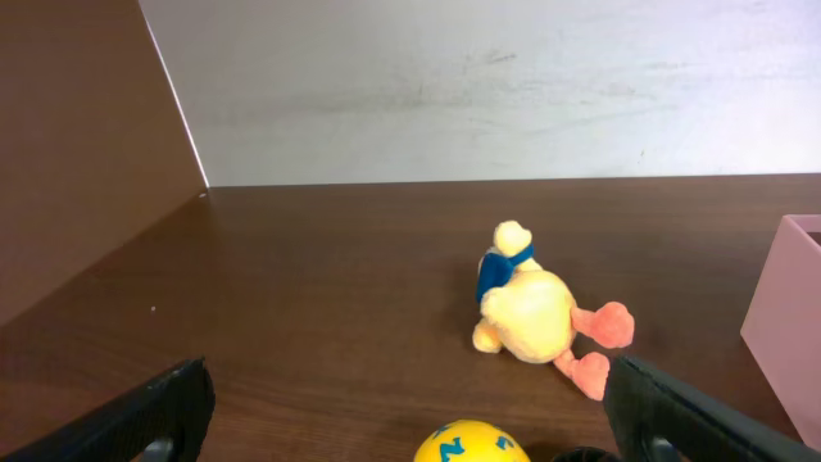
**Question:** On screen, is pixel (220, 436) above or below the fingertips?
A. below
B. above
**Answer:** A.

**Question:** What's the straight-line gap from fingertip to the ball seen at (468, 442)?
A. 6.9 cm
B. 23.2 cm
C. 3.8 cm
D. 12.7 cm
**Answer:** D.

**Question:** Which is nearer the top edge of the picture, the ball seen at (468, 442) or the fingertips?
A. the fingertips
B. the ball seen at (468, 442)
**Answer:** A.

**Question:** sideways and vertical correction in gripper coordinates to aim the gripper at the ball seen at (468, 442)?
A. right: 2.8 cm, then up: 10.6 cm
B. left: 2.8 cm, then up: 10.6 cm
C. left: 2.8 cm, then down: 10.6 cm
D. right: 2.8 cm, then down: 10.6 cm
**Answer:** D.

